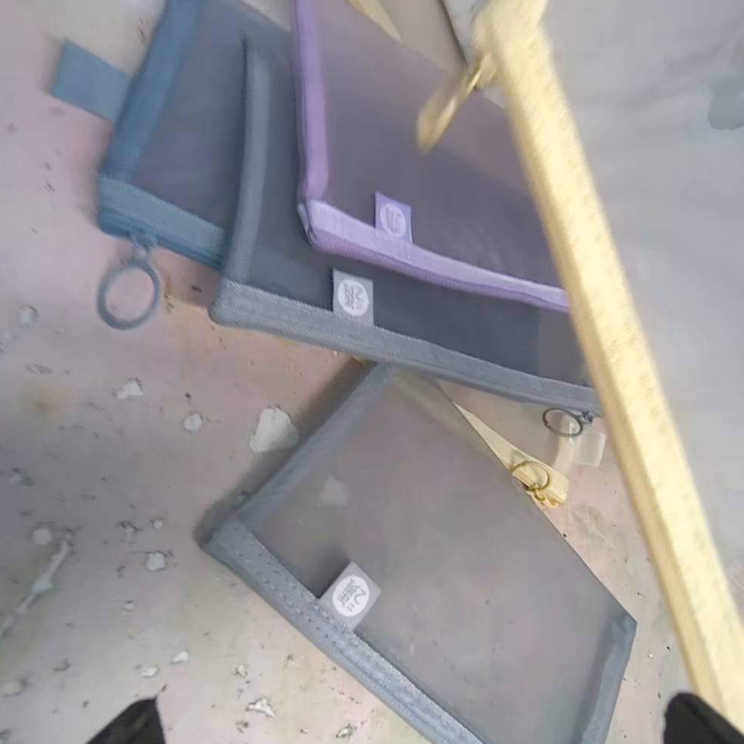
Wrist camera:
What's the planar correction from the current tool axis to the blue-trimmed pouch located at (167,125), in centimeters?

You'd move 9.7 centimeters to the left and 9.2 centimeters up.

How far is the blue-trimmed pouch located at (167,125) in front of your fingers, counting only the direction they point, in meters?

0.165 meters in the pointing direction.

